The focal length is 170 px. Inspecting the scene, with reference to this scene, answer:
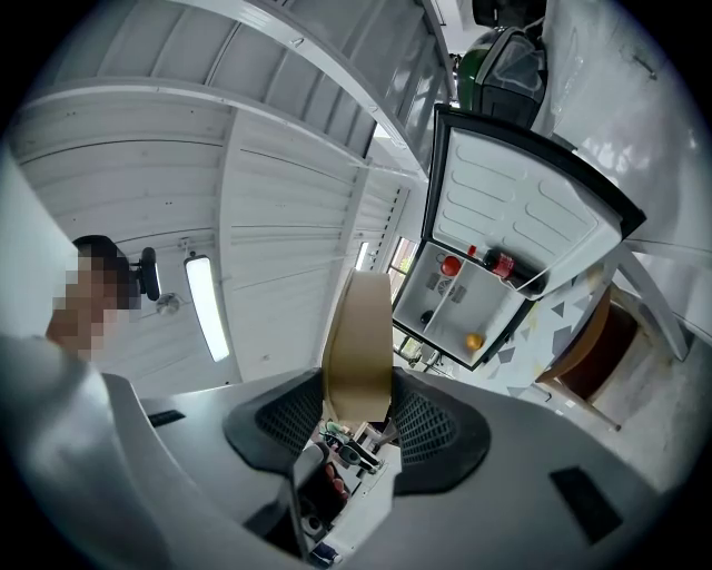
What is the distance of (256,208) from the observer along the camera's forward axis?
147.0 centimetres

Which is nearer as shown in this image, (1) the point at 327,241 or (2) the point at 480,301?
(2) the point at 480,301

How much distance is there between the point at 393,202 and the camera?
3.835 metres

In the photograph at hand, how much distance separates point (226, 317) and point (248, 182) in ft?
4.560

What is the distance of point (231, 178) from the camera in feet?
3.251

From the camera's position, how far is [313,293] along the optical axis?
117.24 inches

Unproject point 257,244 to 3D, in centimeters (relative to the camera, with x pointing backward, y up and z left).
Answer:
(-167.5, 45.3, 110.1)

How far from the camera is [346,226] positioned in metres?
2.730

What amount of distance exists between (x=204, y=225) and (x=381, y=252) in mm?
3894

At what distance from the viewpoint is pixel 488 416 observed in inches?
1.79

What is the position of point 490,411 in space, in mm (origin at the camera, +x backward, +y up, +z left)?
(-48, -52, -55)

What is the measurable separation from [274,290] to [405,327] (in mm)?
2002

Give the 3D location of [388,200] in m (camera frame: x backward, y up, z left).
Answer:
(-3.632, 1.962, -0.738)

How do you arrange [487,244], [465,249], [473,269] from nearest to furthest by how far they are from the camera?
[487,244] < [465,249] < [473,269]

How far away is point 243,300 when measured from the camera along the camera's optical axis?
71.51 inches

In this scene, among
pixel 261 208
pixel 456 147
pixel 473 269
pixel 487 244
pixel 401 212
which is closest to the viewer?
pixel 456 147

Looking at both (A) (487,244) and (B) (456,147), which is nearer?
(B) (456,147)

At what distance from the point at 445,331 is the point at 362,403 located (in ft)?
2.565

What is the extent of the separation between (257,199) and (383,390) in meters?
1.906

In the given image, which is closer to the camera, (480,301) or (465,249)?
(465,249)

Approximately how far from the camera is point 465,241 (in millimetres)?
443

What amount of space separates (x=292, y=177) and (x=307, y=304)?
2071 millimetres

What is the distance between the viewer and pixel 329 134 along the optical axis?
0.663 m
